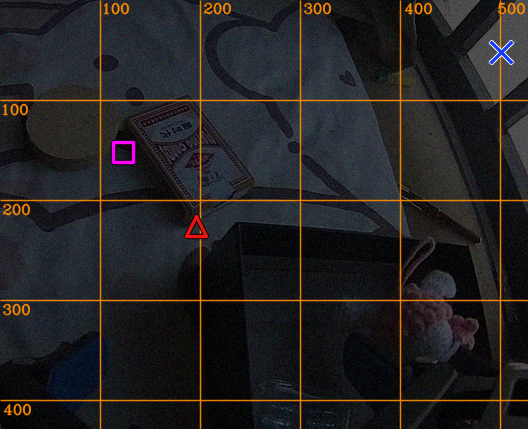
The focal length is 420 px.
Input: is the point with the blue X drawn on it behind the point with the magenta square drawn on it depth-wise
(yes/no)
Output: Yes
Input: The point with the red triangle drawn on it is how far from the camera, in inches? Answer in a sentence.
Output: The distance between the camera and the point with the red triangle drawn on it comes out to 11.1 inches.
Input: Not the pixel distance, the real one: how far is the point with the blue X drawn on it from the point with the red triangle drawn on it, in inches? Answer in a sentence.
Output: As the crow flies, the point with the blue X drawn on it to the point with the red triangle drawn on it is 16.7 inches.
